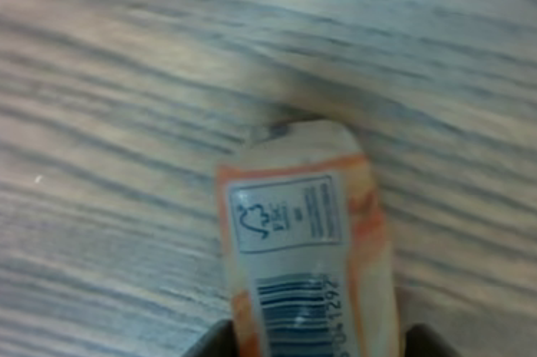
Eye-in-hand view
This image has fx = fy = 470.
If the gripper has to avoid the barcode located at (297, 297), which way should it move vertically in the image, up or down?
[a] down
[b] up
-> [a] down
If the gripper's fingertips can travel only 50 mm, is the packet within reach?
[a] No
[b] Yes
-> [b] Yes
